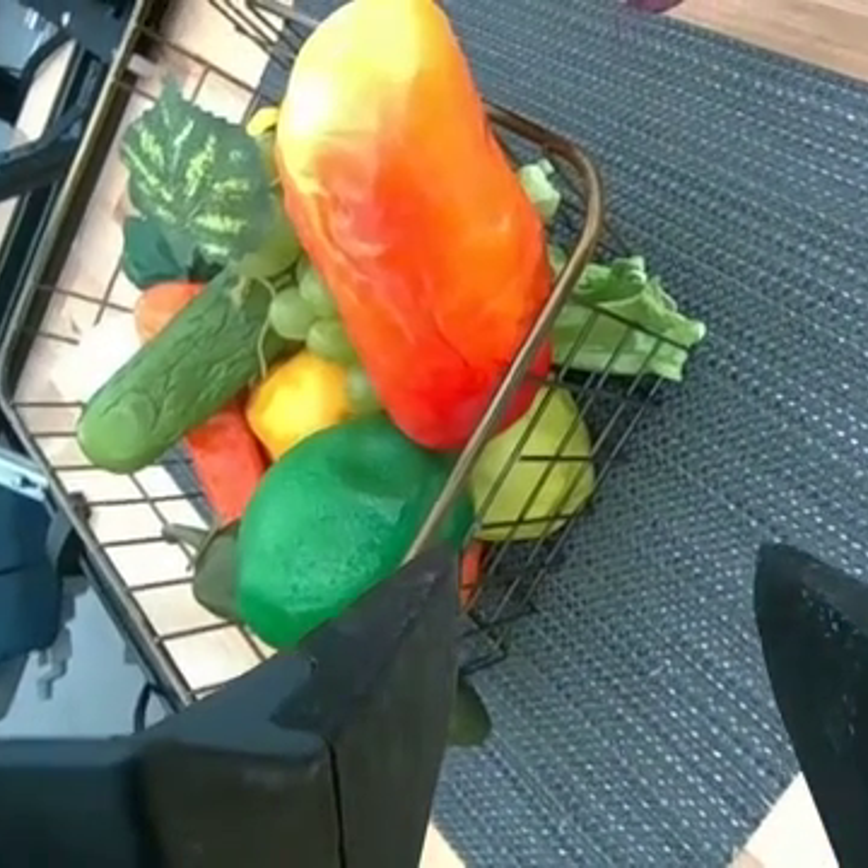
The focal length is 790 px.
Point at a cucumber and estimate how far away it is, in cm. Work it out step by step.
Position in the image: (194, 365)
Opposite edges: (92, 462), (272, 294)
Apparent size = √((272 − 92)² + (462 − 294)²) = 246 px
Real size ≈ 8.5 cm
Depth = focal length × real size ÷ apparent size = 790 × 8.5 ÷ 246 = 27.3 cm
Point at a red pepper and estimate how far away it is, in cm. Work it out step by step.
Position in the image: (408, 203)
Opposite edges: (316, 265), (515, 173)
Apparent size = √((515 − 316)² + (265 − 173)²) = 219 px
Real size ≈ 5.5 cm
Depth = focal length × real size ÷ apparent size = 790 × 5.5 ÷ 219 = 19.8 cm
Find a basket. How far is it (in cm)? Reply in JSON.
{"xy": [198, 649], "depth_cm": 47.9}
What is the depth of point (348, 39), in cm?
17.7
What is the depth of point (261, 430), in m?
0.290
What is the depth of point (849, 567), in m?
0.269
